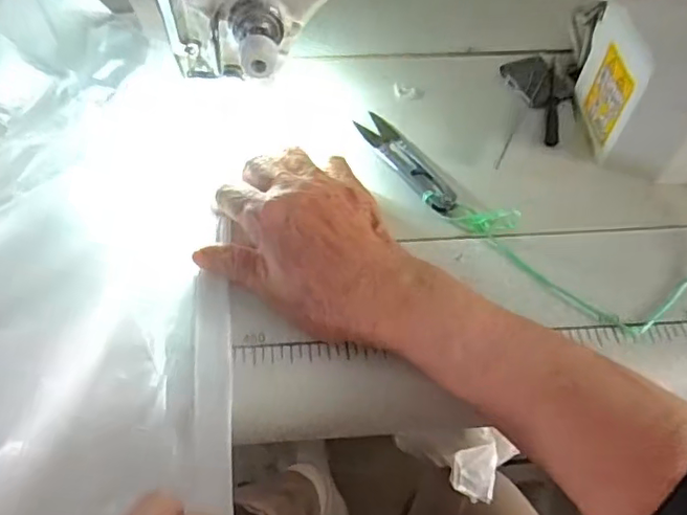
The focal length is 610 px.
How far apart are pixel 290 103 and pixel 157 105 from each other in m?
0.088

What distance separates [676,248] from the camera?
0.371 meters

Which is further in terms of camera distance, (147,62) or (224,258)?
(147,62)

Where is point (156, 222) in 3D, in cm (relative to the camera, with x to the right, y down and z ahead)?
(-11.0, -2.1, 35.9)

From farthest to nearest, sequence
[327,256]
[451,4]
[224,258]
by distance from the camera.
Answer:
[451,4] → [224,258] → [327,256]

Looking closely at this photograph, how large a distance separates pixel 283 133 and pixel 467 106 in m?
0.135

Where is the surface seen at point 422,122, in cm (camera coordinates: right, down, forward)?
(5.5, -9.4, 43.1)

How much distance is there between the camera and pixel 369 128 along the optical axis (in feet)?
1.376

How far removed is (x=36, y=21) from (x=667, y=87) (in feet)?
1.319

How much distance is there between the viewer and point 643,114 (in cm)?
37.1

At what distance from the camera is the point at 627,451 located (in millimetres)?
261

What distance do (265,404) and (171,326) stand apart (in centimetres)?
6.6

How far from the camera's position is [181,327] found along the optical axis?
32.6cm

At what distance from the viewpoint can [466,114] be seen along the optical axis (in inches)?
17.17

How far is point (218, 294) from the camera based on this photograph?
34.3 cm

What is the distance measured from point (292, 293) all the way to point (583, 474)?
0.160 m

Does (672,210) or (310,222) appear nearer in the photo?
(310,222)

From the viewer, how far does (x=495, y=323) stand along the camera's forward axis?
0.945 ft

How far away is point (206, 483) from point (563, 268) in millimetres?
233

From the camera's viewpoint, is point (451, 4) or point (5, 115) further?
point (451, 4)

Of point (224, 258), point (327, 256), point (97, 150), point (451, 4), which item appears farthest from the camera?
point (451, 4)

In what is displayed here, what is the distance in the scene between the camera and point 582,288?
13.99 inches

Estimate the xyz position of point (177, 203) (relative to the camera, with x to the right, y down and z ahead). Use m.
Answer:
(-0.101, -0.033, 0.371)
